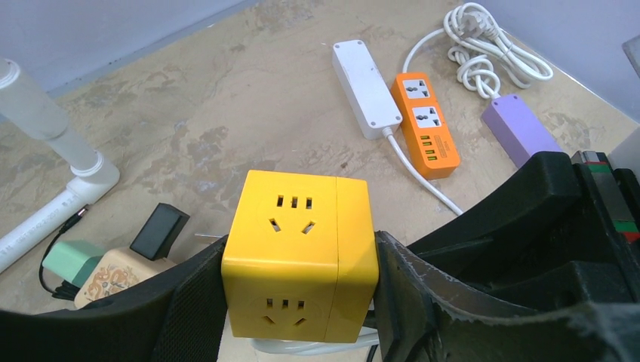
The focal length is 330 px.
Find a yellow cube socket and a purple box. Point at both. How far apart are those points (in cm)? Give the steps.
Yellow cube socket: at (298, 252), depth ≈ 12.2 cm
Purple box: at (521, 128), depth ≈ 44.3 cm
Gap in the image plane ≈ 29.8 cm
Depth gap = 44.3 − 12.2 = 32.1 cm
Straight-line distance = √(gap in the image plane² + depth gap²) = √(29.8² + 32.1²) = 43.8 cm
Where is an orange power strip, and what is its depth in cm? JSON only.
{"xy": [425, 124], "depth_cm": 43.2}
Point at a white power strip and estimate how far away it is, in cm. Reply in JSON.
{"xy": [366, 87], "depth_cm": 45.1}
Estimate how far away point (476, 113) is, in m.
0.488
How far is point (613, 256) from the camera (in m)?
0.097
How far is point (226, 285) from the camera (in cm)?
12.2
